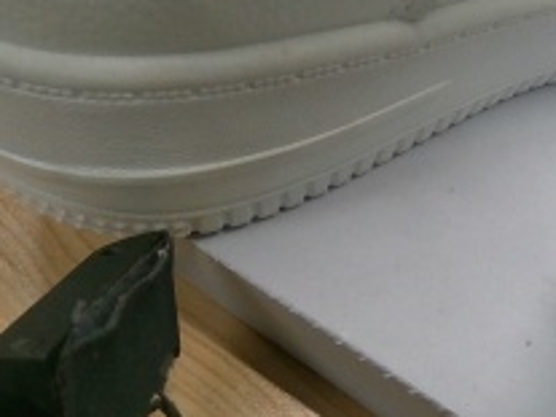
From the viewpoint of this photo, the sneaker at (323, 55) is 8.7 cm away.
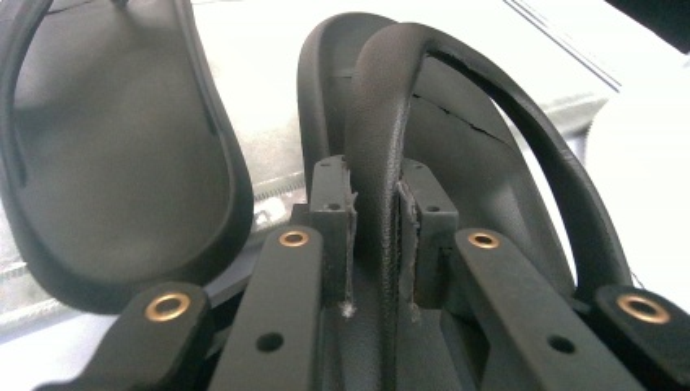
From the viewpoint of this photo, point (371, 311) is 8.8 cm away.
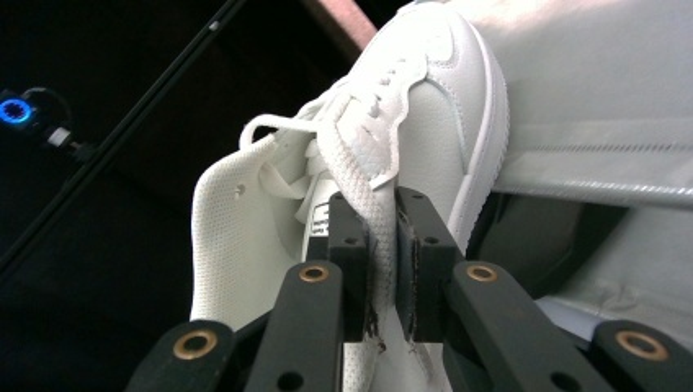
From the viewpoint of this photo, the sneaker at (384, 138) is 10.6 cm away.
